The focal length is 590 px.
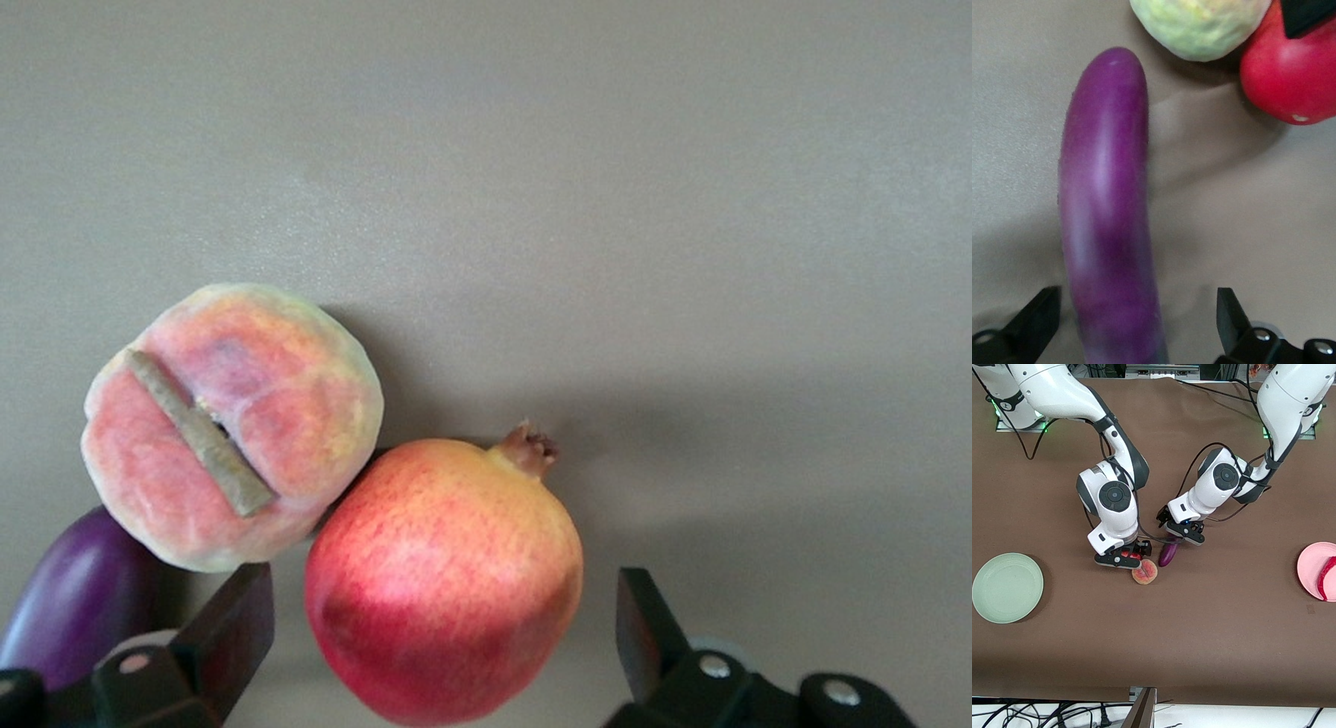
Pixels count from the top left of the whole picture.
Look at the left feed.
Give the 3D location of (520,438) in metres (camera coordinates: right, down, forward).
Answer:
(0.009, 0.022, 0.176)

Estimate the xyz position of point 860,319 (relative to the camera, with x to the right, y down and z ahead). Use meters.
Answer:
(0.127, -0.016, 0.199)

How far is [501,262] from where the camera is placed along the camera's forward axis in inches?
7.84

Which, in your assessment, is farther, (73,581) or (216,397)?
(73,581)

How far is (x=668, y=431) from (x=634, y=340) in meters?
0.034

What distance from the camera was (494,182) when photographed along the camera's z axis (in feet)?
0.650

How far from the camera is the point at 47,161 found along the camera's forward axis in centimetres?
19.7

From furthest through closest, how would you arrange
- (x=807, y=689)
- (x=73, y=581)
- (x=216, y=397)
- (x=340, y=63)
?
(x=340, y=63) → (x=73, y=581) → (x=216, y=397) → (x=807, y=689)

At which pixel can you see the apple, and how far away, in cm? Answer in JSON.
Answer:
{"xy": [444, 577], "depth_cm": 14.3}

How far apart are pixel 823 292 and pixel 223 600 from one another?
0.661ft

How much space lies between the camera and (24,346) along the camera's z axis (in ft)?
0.654

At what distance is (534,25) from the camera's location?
19.6 cm

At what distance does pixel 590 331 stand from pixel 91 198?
175 mm

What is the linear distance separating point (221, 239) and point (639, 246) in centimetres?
14.2

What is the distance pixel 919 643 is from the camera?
20.3 cm

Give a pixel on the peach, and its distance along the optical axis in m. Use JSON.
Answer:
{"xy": [230, 426], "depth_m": 0.129}

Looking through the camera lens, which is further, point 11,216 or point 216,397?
point 11,216

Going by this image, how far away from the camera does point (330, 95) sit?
197mm

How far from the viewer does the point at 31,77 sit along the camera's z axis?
0.643 ft
